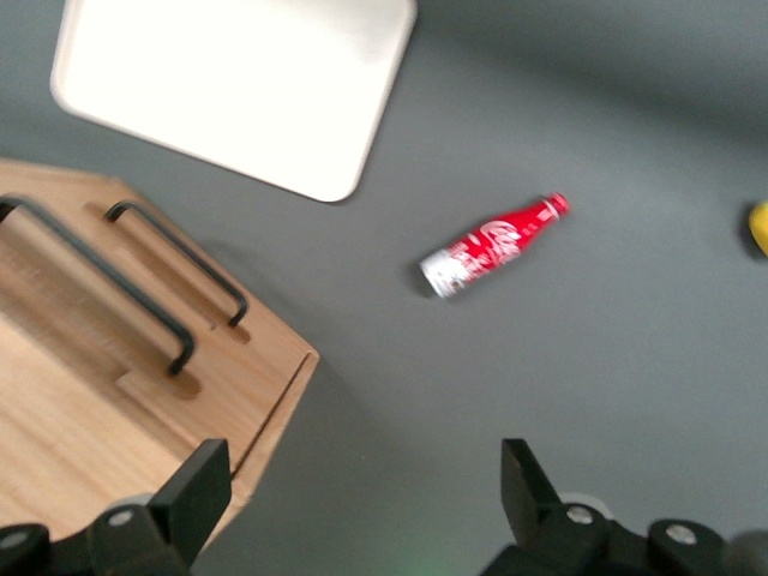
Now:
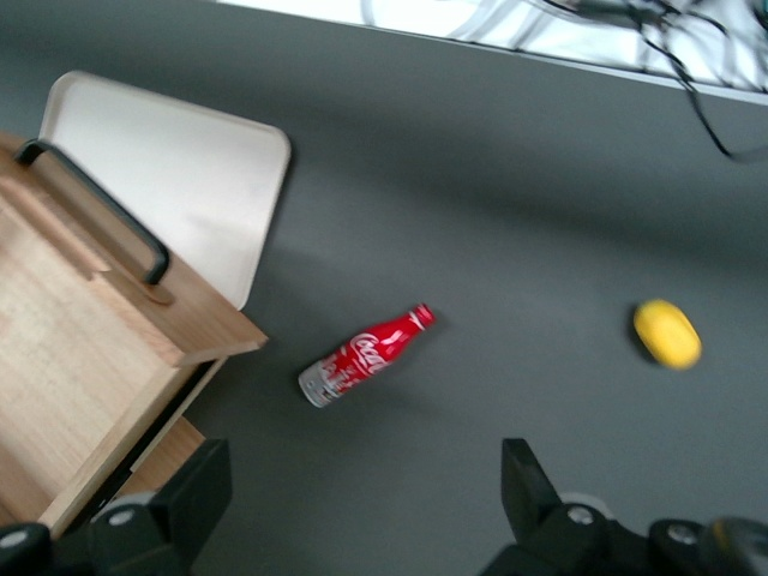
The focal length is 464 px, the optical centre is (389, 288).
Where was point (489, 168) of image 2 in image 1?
[630, 52]
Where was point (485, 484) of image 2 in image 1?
[591, 372]
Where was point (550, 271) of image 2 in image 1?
[677, 166]
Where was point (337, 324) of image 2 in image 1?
[454, 213]
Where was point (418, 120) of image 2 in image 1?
out of view
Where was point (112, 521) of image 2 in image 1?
on the gripper
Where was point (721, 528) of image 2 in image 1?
on the gripper
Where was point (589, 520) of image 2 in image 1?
on the gripper
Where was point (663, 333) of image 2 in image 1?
out of view
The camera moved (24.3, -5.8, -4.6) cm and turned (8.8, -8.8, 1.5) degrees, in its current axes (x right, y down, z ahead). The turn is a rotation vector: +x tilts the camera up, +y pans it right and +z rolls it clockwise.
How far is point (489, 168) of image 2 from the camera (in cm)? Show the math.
In image 1: (630, 52)
Lens distortion: small
Without the rotation = (630, 52) rotated by (-8.8, 8.8, -1.5) degrees = (703, 111)
Disparity in x = 703 - 489 = 214 px
Pixels from centre = 703 - 389 = 314 px
Depth = (focal length * move right - pixels from centre * move ahead) / disparity = (464 * 24.3 - 314 * (-4.6)) / 214 = (11275.2 - (-1444.4)) / 214 = 12719.6 / 214 = 59.4 cm
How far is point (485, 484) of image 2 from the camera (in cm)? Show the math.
In image 1: (591, 372)
Lens distortion: small
Without the rotation = (591, 372) rotated by (-8.8, 8.8, -1.5) degrees = (697, 452)
Disparity in x = 697 - 485 = 212 px
Pixels from centre = 697 - 389 = 308 px
Depth = (focal length * move right - pixels from centre * move ahead) / disparity = (464 * 24.3 - 308 * (-4.6)) / 212 = (11275.2 - (-1416.8)) / 212 = 12692 / 212 = 59.9 cm
